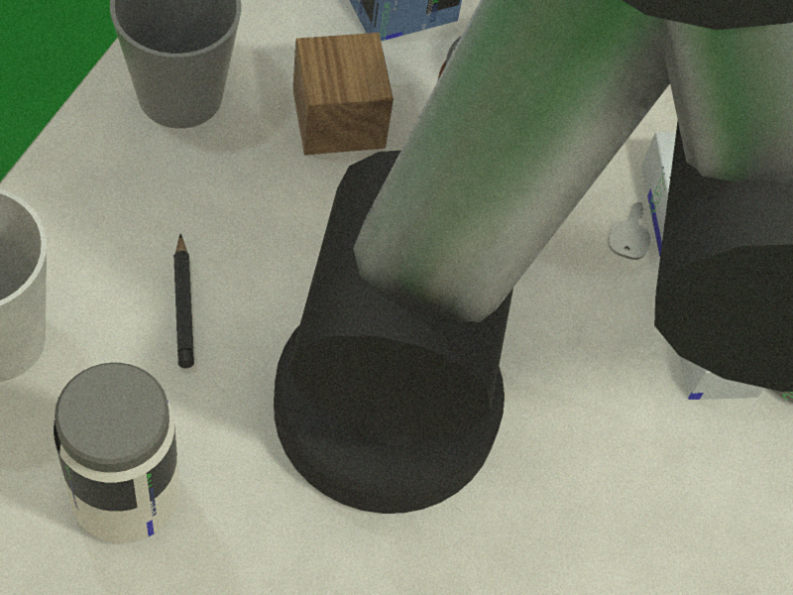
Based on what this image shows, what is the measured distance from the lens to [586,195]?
983 millimetres

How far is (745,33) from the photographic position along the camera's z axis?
1.549 feet

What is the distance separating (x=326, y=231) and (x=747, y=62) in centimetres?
33.3

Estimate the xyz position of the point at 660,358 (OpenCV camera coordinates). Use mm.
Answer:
(171, 39, 925)

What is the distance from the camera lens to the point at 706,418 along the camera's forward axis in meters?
0.907

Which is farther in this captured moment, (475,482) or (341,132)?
(341,132)

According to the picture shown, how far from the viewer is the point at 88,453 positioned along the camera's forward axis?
28.70 inches

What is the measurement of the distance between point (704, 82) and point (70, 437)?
0.389 meters

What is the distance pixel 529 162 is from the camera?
0.577 m

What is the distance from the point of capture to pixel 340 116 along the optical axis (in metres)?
0.944

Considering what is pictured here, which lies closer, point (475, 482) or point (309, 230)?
point (475, 482)

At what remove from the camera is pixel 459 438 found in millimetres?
844

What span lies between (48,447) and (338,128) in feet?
0.927

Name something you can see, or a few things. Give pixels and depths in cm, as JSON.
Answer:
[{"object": "cup", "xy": [177, 76], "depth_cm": 91.5}, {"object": "jar", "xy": [118, 451], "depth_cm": 73.1}]

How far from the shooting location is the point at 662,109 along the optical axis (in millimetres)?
1028

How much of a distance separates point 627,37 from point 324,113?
1.485 ft

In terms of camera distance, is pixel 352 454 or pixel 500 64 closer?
pixel 500 64

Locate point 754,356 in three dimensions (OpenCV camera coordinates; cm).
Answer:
(14.1, 2.3, 56.2)
